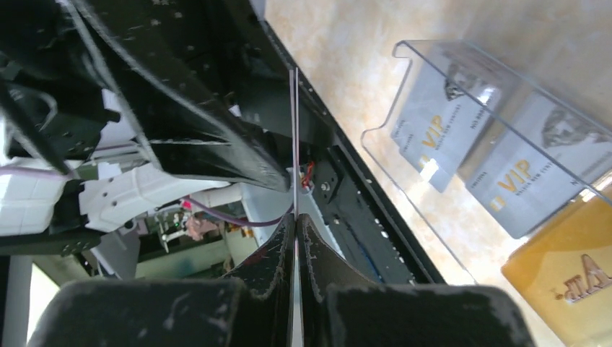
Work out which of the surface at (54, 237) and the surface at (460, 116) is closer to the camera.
The surface at (460, 116).
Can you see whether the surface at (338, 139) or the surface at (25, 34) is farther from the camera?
The surface at (338, 139).
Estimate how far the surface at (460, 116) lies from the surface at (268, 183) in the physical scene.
~140 mm.
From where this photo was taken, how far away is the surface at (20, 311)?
~3431 mm.
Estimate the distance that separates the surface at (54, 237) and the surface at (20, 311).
~4409 mm.
